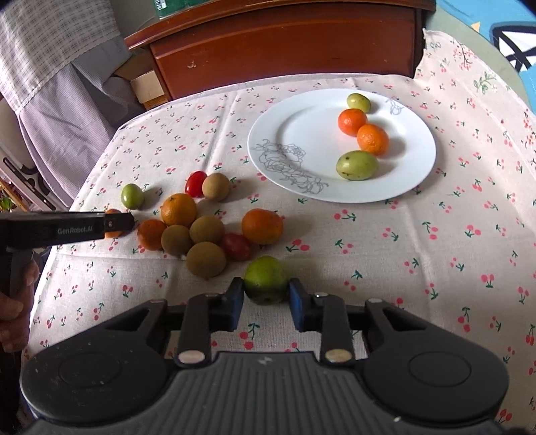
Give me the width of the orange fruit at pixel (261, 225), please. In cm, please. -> 3cm
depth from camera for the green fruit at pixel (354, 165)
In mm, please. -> 196mm
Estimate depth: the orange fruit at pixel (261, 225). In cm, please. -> 18cm
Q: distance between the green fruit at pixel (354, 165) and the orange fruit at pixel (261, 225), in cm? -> 9cm
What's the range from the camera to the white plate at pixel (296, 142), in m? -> 0.26m
